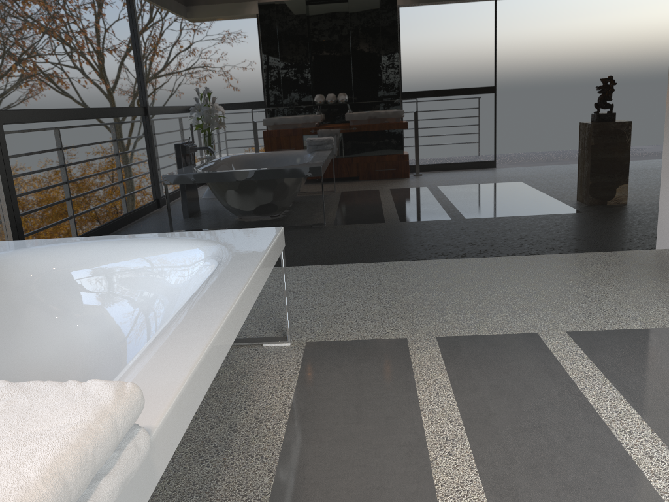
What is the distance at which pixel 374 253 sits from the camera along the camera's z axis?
3.64m

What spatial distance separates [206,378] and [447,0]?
2793 mm

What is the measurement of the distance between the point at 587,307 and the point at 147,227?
8.49ft

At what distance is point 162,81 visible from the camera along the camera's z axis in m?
3.45

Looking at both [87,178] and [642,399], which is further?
[87,178]

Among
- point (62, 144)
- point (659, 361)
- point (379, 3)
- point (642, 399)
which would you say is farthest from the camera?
point (62, 144)

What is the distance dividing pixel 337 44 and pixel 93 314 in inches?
80.0

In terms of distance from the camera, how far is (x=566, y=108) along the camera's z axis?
3.38 metres

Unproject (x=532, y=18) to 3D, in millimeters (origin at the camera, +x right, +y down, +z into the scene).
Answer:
(1120, -1279, 3273)

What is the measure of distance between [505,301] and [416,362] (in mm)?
805

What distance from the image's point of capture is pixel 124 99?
349 centimetres

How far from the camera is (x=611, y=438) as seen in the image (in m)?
1.68

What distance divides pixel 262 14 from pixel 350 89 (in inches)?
25.9

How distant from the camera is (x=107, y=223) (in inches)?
145

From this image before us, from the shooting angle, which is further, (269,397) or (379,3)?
(379,3)

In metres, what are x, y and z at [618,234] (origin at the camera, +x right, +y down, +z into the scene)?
(1.74, -0.06, 3.54)

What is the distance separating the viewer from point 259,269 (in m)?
1.85

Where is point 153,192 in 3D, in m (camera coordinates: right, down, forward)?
(-1.13, -0.33, 3.62)

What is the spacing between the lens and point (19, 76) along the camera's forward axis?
349 cm

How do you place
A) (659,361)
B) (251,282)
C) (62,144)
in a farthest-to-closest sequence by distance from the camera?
(62,144) → (659,361) → (251,282)

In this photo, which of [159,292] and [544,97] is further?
[544,97]

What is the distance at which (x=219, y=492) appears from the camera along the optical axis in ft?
5.09

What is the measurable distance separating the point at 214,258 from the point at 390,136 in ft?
5.74
